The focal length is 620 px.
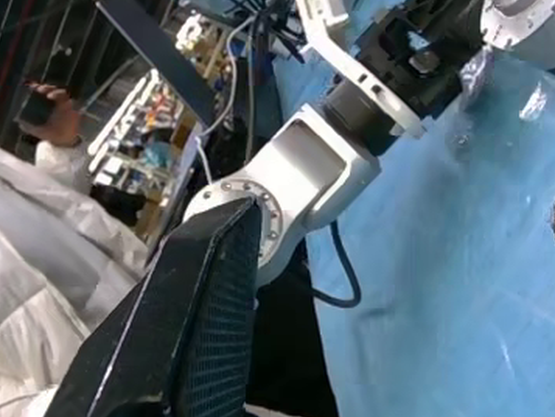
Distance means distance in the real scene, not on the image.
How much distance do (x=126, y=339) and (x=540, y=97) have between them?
0.28 metres

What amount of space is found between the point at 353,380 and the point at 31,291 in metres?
0.75

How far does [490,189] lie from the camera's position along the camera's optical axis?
315 mm

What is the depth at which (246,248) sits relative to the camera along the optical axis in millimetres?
91

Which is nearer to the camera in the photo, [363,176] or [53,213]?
[363,176]

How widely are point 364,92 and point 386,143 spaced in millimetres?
33

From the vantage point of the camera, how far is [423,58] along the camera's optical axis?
1.014 ft

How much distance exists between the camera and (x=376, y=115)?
321 mm

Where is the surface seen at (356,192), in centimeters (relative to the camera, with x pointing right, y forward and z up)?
(4.3, 32.2, 0.9)

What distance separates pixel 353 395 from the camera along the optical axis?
0.38 m

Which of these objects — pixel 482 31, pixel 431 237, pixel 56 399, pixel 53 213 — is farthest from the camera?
pixel 53 213

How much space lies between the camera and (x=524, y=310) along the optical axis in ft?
0.82

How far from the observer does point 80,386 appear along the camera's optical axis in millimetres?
67

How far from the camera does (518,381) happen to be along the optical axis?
23.9 centimetres

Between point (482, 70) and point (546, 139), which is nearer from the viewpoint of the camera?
point (546, 139)

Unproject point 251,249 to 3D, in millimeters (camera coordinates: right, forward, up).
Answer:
(-4, 95, -6)

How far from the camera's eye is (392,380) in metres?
0.34

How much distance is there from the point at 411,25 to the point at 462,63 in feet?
0.12

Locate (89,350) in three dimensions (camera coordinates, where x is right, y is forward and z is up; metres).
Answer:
(-0.020, 0.071, -0.016)

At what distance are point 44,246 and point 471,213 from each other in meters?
0.86

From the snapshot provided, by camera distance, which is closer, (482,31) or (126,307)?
(126,307)

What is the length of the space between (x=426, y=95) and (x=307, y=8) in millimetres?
78

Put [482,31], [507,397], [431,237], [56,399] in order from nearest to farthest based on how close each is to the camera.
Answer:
[56,399], [507,397], [482,31], [431,237]
